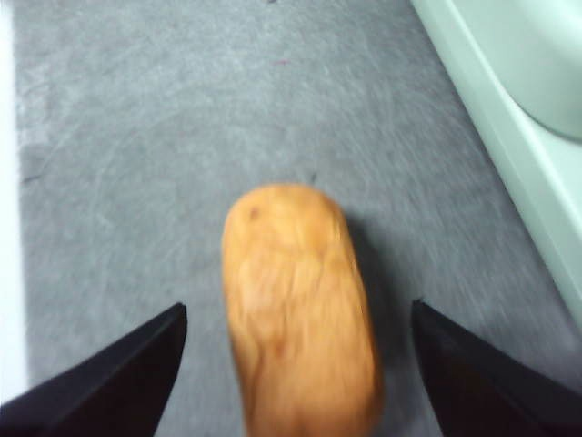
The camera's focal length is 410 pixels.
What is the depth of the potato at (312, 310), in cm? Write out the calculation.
Physical span ≈ 4.4 cm
Opposite edges: (228, 325), (366, 302)
Apparent span = √((366 - 228)² + (325 - 302)²) = 140 px
Depth = focal length · physical span / apparent span = 410 · 4.4 / 140 = 12.9 cm
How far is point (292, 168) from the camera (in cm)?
19.4
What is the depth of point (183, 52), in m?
0.226
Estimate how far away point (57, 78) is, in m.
0.231
